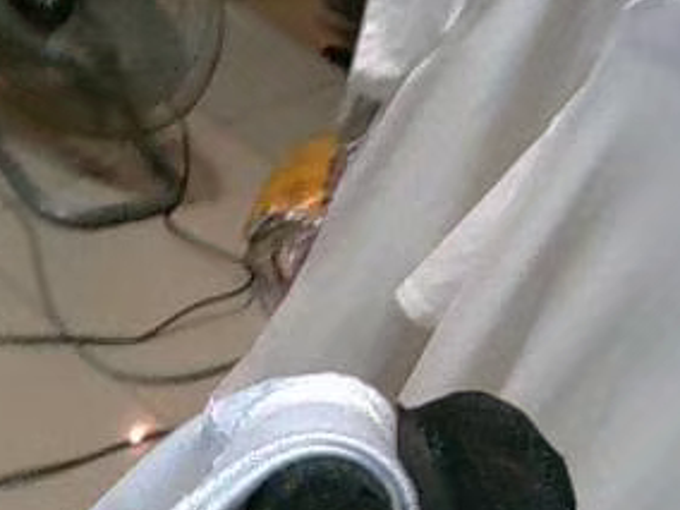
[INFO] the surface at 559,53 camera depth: 56.3 centimetres
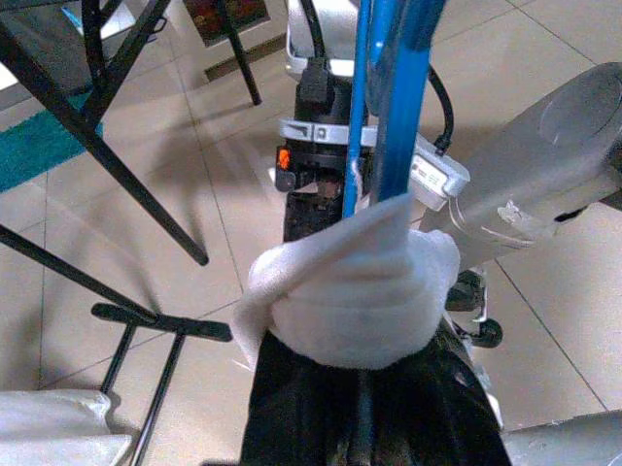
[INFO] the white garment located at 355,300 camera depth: 5.9 centimetres
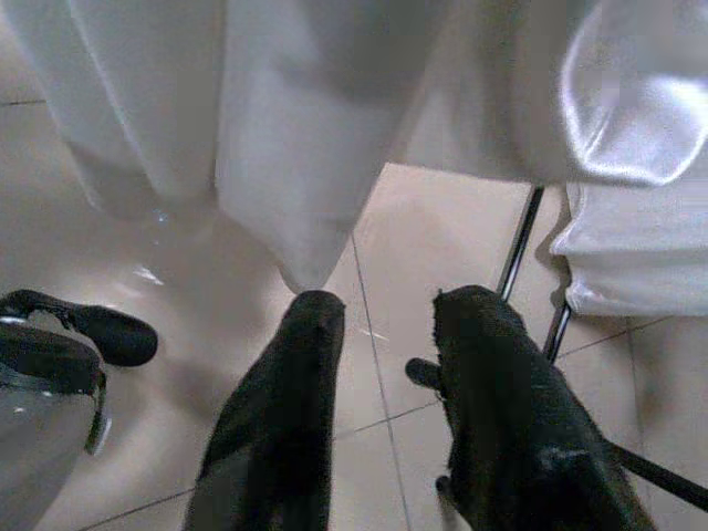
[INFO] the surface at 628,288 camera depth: 70.7 centimetres
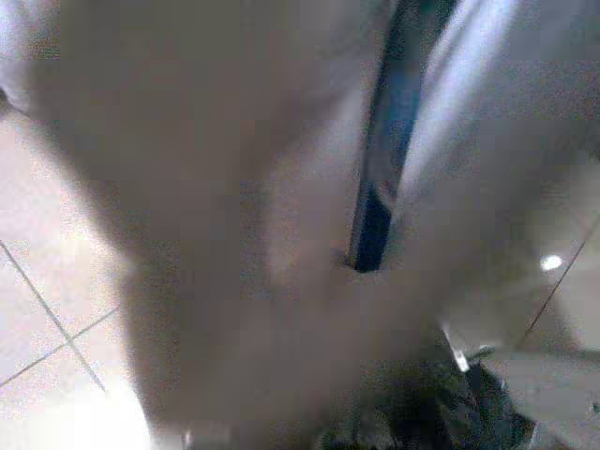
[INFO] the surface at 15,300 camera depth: 58.5 centimetres
